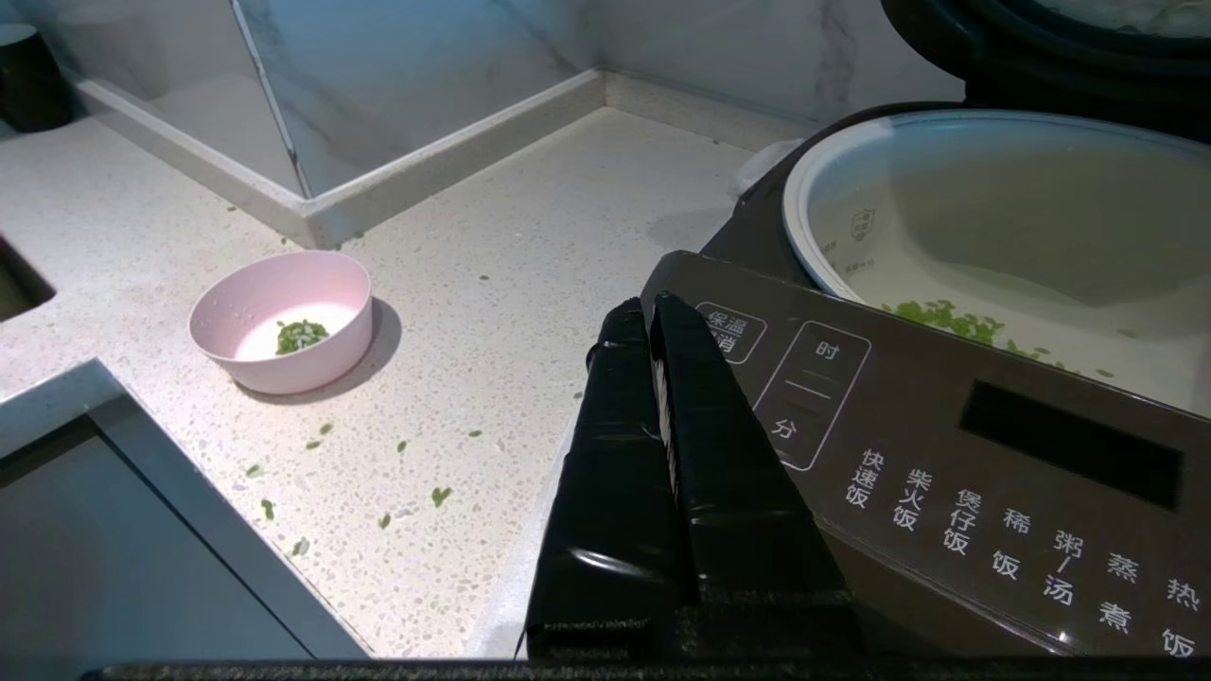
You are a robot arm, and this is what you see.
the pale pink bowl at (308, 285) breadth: 11.9 cm
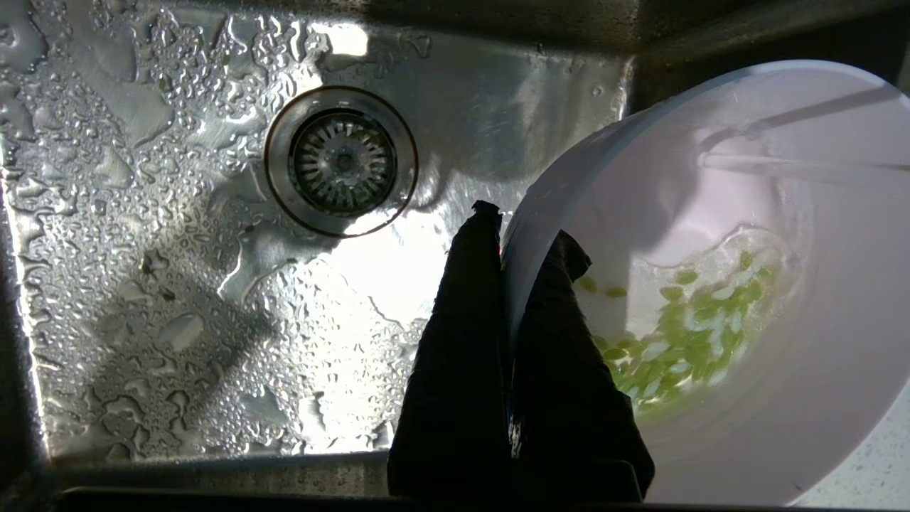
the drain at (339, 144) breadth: 11.3 cm
